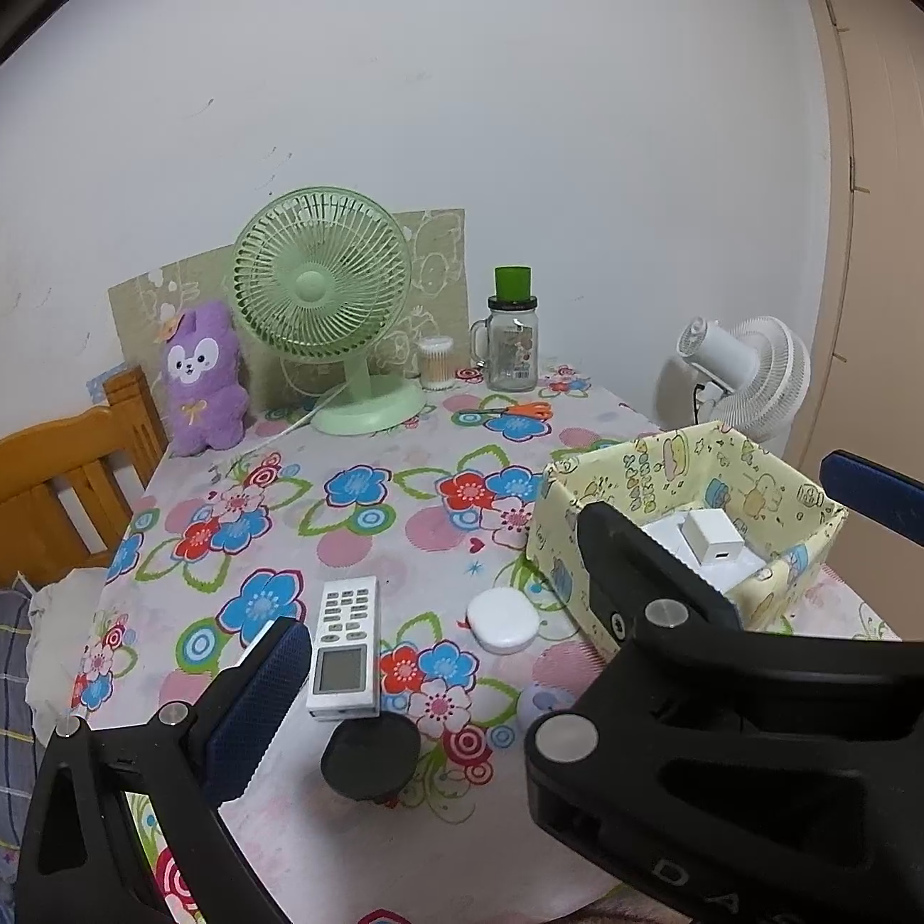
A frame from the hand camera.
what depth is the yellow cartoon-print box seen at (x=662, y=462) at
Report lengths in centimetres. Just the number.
34.1
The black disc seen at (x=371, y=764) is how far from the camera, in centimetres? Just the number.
20.5
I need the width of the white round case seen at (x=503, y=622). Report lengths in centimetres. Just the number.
4.8
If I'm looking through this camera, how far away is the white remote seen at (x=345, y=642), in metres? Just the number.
0.272
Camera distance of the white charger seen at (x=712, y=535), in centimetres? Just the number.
32.9
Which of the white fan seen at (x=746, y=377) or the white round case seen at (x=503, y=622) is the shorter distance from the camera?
white round case
